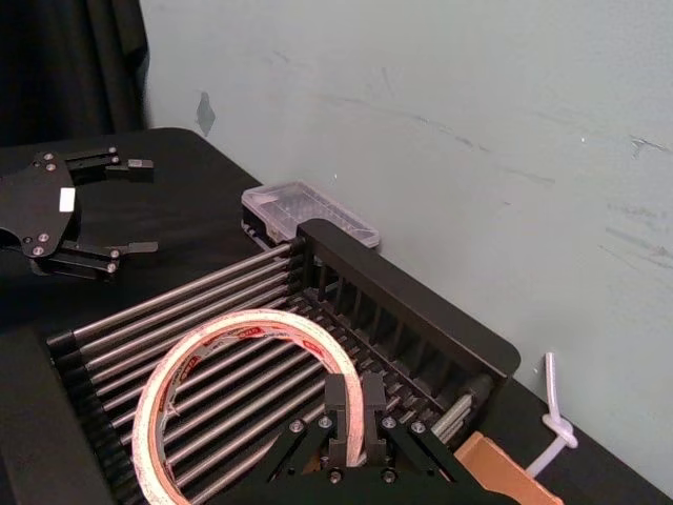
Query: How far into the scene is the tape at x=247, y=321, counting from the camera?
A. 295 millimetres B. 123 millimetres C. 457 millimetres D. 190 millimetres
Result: D.
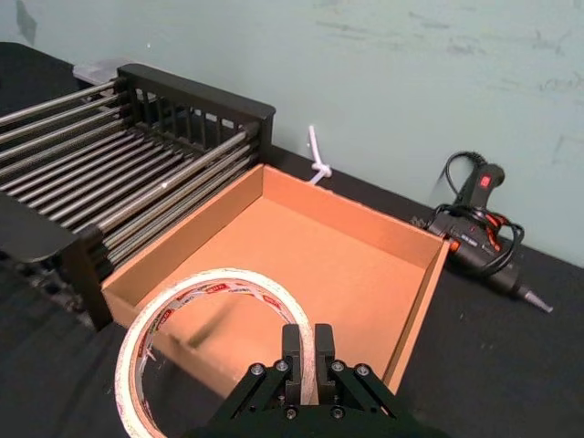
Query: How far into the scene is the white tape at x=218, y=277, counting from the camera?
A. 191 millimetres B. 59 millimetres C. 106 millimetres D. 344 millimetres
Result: A.
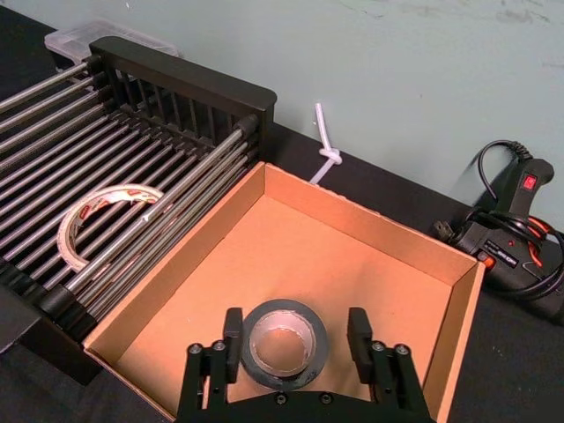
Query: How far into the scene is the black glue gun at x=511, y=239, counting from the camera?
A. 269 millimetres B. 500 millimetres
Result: A.
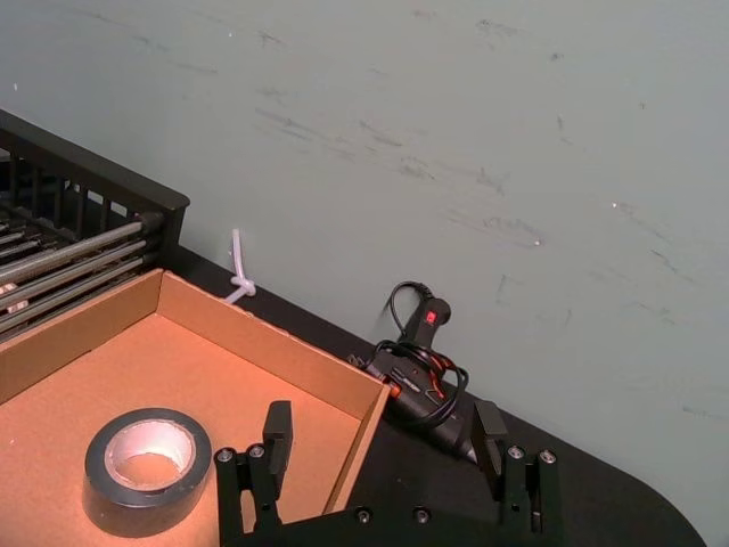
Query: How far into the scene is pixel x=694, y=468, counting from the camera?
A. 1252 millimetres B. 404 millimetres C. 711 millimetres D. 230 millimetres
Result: B.
